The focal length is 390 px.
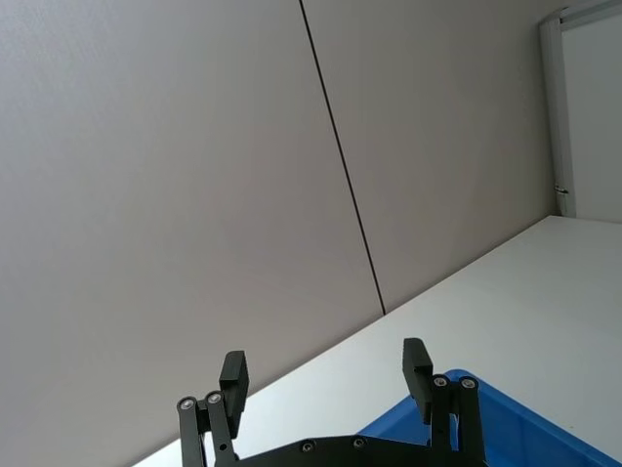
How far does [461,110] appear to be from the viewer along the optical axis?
61.1 cm

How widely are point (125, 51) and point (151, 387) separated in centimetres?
38.2

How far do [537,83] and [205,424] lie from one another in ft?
2.519

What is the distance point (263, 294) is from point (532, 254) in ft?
1.485

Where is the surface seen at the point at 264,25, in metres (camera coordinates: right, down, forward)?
(-0.056, -0.250, 0.457)

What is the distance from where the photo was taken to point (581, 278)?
0.542 meters

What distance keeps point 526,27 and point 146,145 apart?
63.9 cm

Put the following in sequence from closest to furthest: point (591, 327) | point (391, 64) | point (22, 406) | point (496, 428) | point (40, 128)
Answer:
1. point (496, 428)
2. point (40, 128)
3. point (22, 406)
4. point (591, 327)
5. point (391, 64)

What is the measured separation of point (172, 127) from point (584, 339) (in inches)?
20.78

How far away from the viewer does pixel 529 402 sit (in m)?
0.383

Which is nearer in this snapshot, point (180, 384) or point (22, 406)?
point (22, 406)

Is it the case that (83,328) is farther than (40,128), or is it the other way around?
(83,328)

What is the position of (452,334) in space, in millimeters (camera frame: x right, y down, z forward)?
(188, 135, 512)

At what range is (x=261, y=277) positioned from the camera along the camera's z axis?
507 millimetres

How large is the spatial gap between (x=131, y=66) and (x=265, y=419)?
0.423m

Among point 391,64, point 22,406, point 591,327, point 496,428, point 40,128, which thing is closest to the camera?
point 496,428

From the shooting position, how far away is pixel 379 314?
609 mm

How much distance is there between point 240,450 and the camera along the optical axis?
1.398ft

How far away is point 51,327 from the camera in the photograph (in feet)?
1.331

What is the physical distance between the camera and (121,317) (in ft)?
1.431

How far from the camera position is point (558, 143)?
67.9cm

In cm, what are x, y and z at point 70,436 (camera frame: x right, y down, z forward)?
(-26.7, 22.5, 42.8)

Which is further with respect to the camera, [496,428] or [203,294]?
[203,294]
